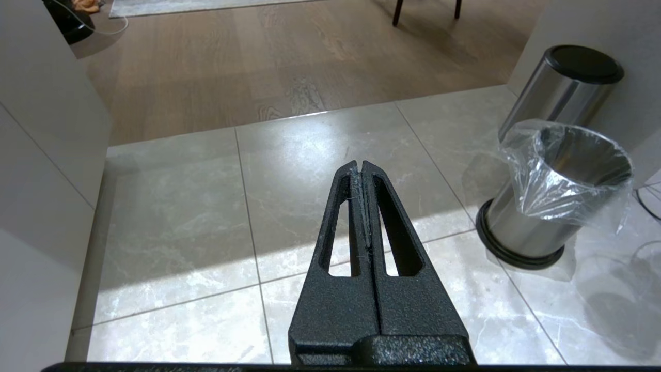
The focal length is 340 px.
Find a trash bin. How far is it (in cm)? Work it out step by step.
Location: (570, 166)
Edges: (533, 268), (581, 127)
Size in pixels = sqrt((581 - 533)^2 + (268 - 127)^2) = 149 px
Physical size ≈ 36.5 cm
Depth = focal length * physical size / size in pixels = 340 * 36.5 / 149 = 83.3 cm
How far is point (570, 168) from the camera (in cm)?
82.3
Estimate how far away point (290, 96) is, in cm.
136.8
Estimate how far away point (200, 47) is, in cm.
163.1
